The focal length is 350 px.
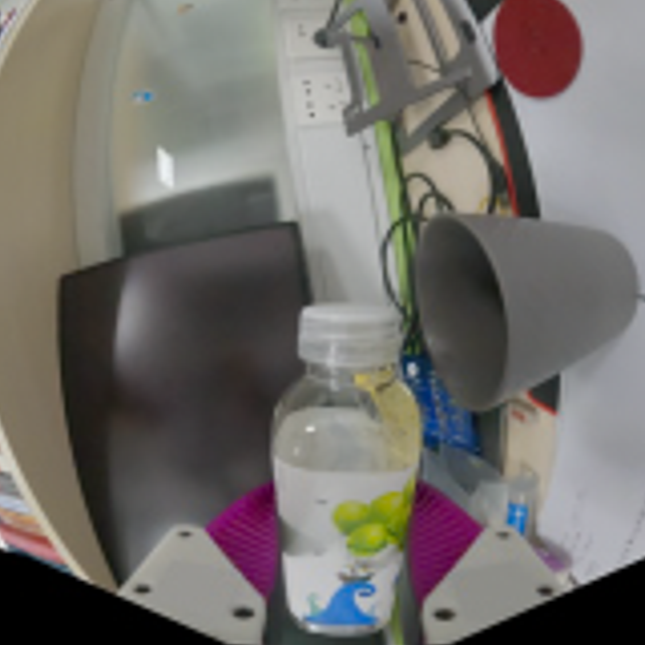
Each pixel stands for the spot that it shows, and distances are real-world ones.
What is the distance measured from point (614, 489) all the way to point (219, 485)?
0.35m

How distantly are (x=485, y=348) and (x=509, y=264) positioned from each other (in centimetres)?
7.7

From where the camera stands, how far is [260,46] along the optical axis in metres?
0.40

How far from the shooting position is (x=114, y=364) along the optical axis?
13.55 inches

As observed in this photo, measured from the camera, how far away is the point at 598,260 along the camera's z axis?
11.7 cm

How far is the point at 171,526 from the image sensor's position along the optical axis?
0.32 meters

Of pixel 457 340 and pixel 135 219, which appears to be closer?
pixel 457 340

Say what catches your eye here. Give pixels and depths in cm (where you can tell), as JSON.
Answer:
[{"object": "white sheet", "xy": [634, 493]}, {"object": "grey cup", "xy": [526, 296], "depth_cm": 10.2}, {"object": "clear plastic bottle", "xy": [344, 485]}, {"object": "white ground", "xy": [634, 70]}, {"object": "white cap", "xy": [344, 328]}, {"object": "red disc", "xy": [546, 46]}]

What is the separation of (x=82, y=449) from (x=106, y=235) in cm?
28.7

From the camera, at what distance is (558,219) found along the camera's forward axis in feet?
0.59

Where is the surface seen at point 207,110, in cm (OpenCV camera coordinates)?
(-16.6, -30.1, 41.3)

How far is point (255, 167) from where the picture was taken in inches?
17.12

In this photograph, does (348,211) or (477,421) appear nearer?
(477,421)

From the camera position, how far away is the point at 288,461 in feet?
0.35

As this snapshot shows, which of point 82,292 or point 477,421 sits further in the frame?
point 82,292

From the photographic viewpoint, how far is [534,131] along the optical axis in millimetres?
174

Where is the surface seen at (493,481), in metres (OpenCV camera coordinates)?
(0.155, 0.144, 0.269)

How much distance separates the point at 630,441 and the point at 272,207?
452mm
